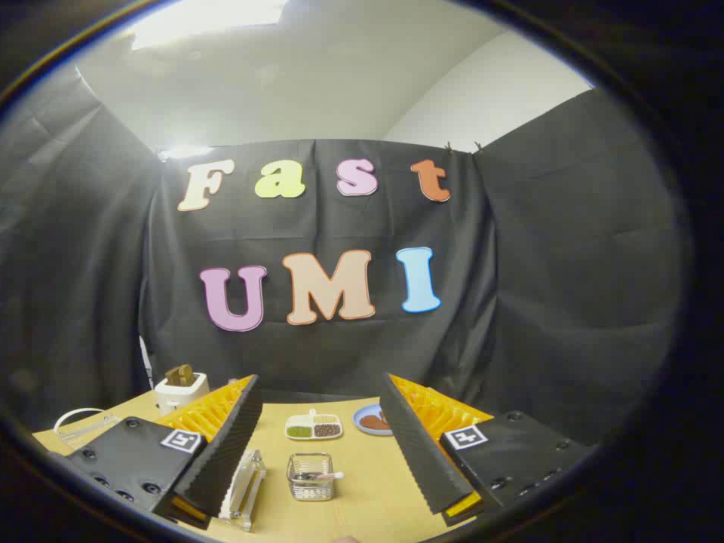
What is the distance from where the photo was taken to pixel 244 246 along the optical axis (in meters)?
0.98

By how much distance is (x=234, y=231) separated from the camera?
0.99 metres

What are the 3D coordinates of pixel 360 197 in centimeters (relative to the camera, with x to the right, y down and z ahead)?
(0.0, -40.4, 112.7)

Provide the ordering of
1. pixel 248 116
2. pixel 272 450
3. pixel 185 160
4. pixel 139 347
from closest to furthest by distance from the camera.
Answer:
pixel 272 450
pixel 139 347
pixel 185 160
pixel 248 116

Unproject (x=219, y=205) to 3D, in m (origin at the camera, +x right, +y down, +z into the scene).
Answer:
(-0.662, -0.374, 0.999)

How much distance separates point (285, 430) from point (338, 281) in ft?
2.23

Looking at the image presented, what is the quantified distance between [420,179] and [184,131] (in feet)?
7.48

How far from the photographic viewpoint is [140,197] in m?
0.85

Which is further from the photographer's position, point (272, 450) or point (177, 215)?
point (177, 215)

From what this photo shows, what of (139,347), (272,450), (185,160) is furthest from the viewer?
(185,160)

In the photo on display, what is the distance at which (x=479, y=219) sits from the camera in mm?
1169

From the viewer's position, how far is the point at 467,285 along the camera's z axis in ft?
3.58

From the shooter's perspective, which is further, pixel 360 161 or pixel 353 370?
pixel 360 161

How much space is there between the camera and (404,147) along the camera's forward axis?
4.096ft

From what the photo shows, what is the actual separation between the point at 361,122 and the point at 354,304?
244.0 cm

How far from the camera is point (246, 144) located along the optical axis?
1.10 m

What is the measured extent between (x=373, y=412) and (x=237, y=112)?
8.981 feet

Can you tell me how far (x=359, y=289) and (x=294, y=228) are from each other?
1.356 ft

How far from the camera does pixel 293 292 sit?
97.7cm

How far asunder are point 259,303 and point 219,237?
1.297 feet

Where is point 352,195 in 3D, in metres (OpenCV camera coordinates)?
(-0.035, -0.412, 1.123)

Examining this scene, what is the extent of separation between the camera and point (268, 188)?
106.0 centimetres

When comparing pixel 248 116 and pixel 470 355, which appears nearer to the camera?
pixel 470 355
